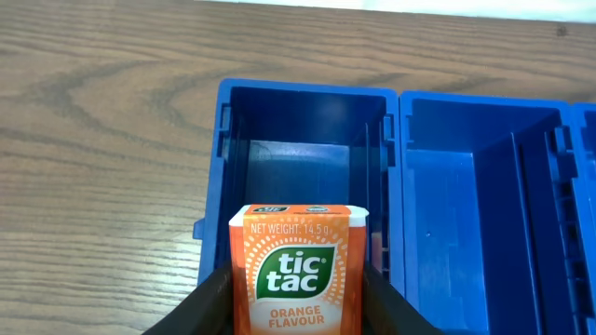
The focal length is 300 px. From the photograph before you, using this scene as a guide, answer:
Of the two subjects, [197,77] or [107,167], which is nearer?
[107,167]

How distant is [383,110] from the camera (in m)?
0.17

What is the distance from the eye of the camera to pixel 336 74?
0.848 ft

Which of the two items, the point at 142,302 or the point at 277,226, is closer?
the point at 277,226

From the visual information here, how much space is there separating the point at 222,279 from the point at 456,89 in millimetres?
261

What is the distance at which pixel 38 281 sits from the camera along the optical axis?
0.686 ft

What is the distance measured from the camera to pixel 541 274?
0.570 feet

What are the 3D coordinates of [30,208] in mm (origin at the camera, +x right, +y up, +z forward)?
(-193, -30, 220)

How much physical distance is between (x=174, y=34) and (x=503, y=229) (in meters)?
0.30

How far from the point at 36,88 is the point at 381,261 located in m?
0.29

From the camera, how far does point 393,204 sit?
0.15 meters

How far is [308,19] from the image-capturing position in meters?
0.27

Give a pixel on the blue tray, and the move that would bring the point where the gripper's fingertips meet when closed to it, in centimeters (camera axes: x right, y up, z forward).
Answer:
[400,140], offset (5.7, 5.0, 6.1)

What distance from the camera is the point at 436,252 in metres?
0.22

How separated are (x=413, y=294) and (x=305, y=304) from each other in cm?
8.1

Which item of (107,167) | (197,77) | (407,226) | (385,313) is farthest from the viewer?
(197,77)

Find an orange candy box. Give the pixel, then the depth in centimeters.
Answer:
(300, 273), 8.0 centimeters

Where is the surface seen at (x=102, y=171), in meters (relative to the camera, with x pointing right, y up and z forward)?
(-0.144, -0.003, 0.229)

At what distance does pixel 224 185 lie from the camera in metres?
0.15
